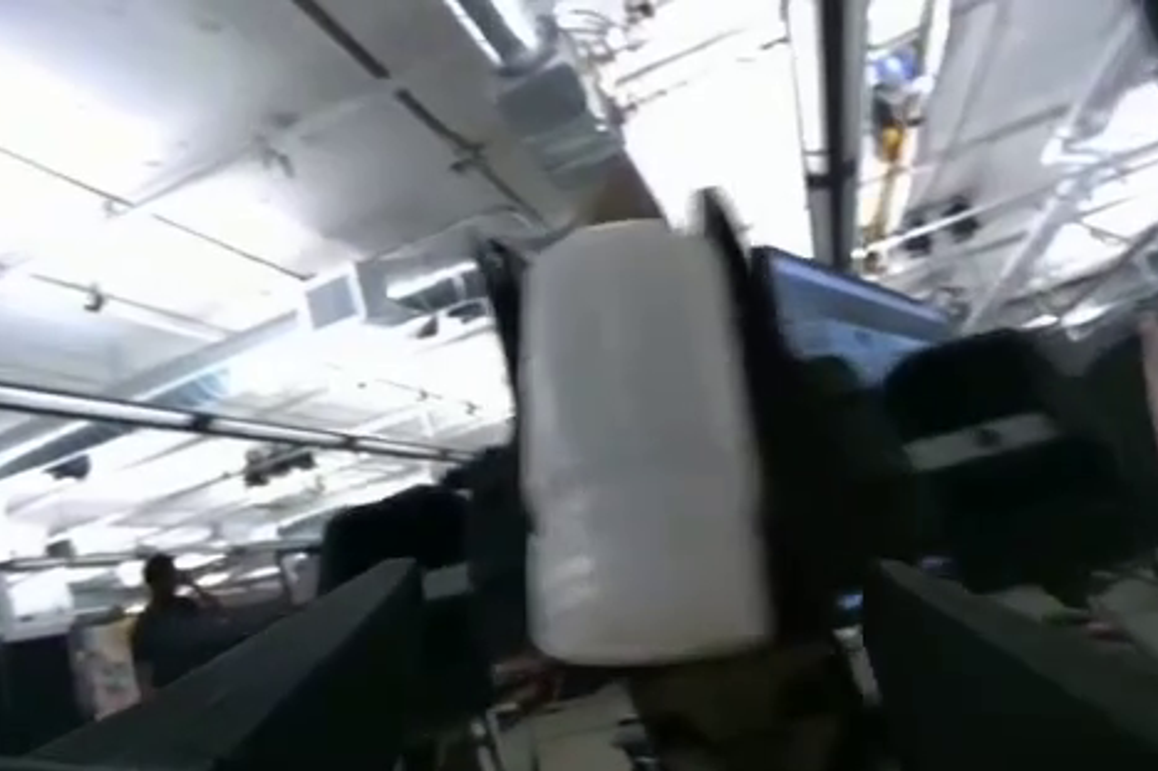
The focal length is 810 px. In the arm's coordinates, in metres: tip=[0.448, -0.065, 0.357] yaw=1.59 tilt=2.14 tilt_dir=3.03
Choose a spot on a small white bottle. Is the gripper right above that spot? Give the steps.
Small white bottle: pixel (640, 454)
Spot straight below the gripper: (646, 593)
Error right in the image ≈ 0.004 m
Error up in the image ≈ 0.006 m
Image right, in the arm's axes = (cos(yaw), sin(yaw)) = (cos(1.59), sin(1.59)) = (-0.019, 1.000)
Image up, in the arm's axes = (-sin(yaw), cos(yaw)) = (-1.000, -0.019)
Move = error right * image right + error up * image up = 0.004 * (-0.019, 1.000) + 0.006 * (-1.000, -0.019) = (-0.006, 0.004) m
Target = tip + move = (0.448, -0.065) + (-0.006, 0.004) = (0.442, -0.061) m
Distance to move = sqrt((-0.006)^2 + 0.004^2) = 0.007 m
Lined up (within 0.02 m)? 0.007 < 0.02, so yes
